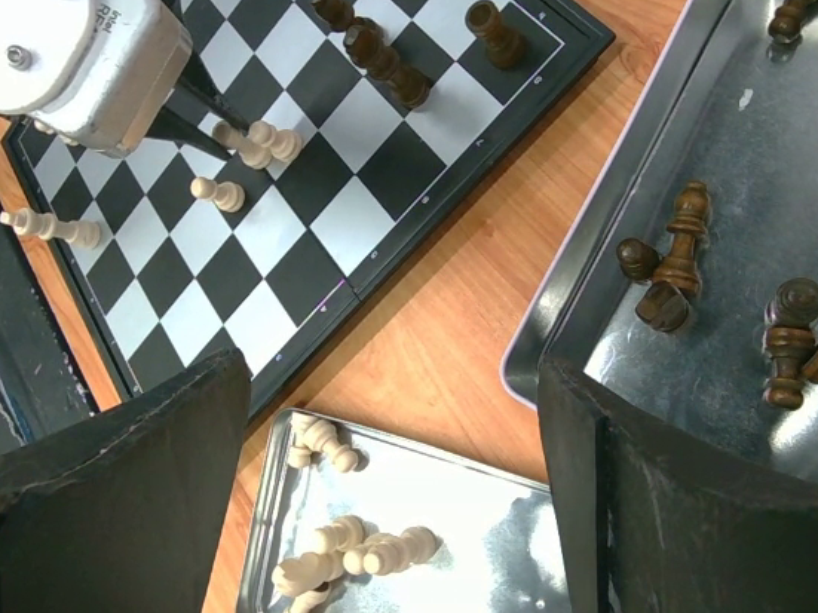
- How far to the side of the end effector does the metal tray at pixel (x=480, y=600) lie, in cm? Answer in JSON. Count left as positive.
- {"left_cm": -3.4}
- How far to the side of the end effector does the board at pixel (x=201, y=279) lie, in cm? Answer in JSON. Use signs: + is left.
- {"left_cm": 11.3}
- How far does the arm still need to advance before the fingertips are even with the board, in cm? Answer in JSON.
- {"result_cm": 14.8}
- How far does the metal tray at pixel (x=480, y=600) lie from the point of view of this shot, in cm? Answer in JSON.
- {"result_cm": 27.3}
